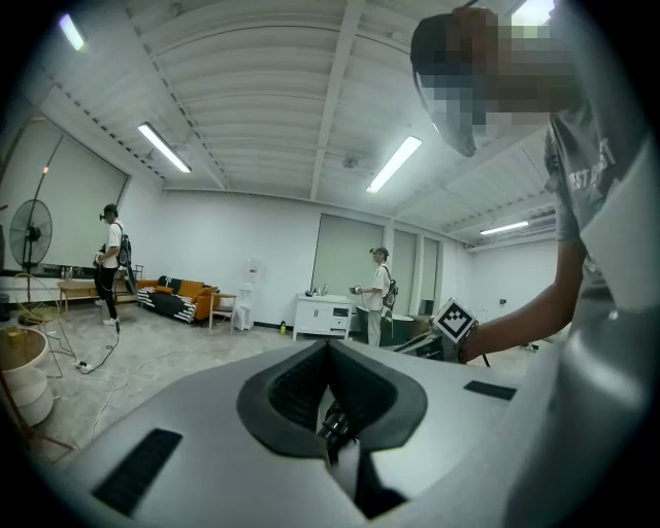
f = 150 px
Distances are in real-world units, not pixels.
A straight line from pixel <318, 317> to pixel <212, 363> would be 1.753 metres long.
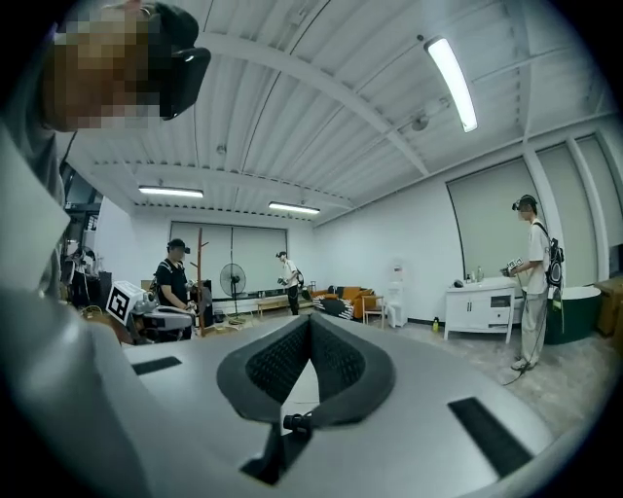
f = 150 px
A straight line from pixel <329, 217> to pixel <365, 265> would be 1.905 metres long.
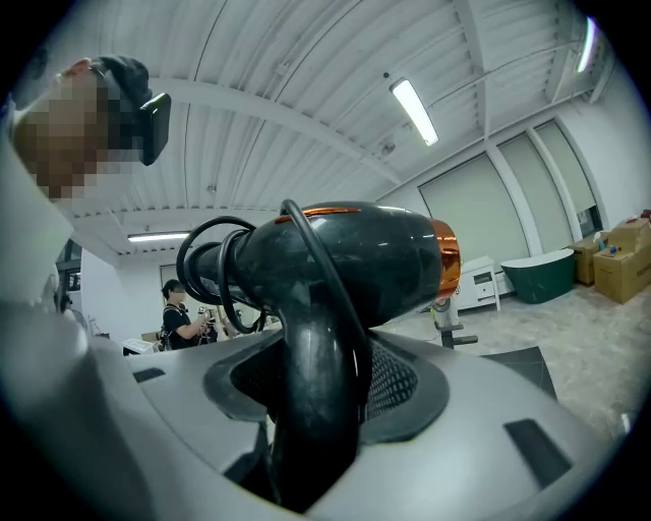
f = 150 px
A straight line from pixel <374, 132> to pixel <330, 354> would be 2.444 metres long.
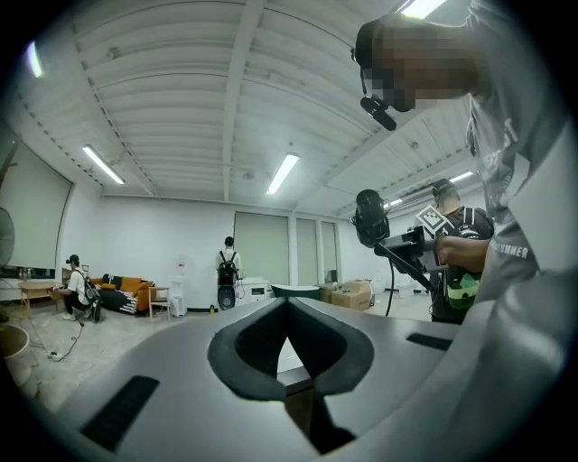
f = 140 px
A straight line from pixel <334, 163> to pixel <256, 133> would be 1.500 metres long.
